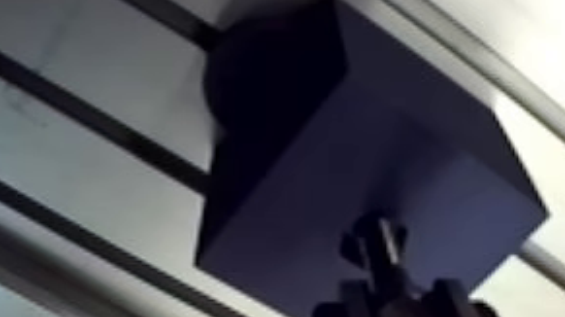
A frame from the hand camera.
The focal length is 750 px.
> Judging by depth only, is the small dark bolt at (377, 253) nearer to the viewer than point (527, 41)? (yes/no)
Yes
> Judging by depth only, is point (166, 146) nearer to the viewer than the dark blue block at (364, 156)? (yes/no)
No
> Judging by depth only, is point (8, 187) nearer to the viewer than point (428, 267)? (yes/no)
No
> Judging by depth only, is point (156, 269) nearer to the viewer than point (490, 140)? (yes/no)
No
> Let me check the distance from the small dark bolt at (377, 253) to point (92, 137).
Roughly 13.1 centimetres
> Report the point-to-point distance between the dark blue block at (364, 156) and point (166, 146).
Roughly 10.2 centimetres
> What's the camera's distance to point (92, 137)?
Roughly 27.3 centimetres
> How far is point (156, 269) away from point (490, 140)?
Roughly 15.3 centimetres
